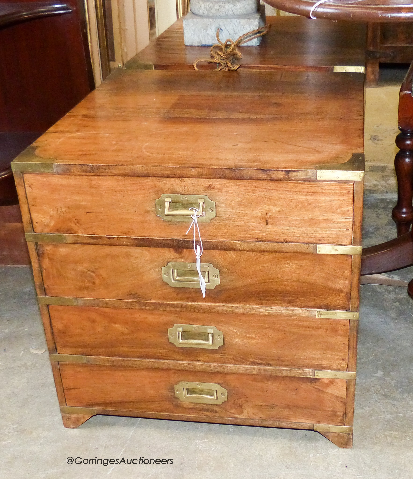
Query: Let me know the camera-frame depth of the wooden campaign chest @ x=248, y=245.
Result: 1.50m
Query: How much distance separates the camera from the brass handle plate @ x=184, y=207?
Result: 1.49m
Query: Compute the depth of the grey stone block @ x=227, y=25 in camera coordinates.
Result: 2.05m
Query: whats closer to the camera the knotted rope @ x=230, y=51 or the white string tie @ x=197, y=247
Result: the white string tie
